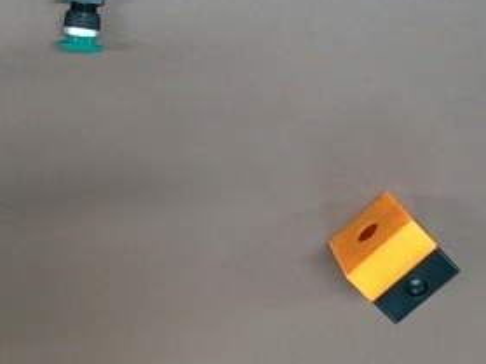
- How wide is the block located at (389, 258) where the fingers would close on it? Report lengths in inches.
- 3.6 in
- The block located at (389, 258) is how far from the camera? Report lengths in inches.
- 21.6 in
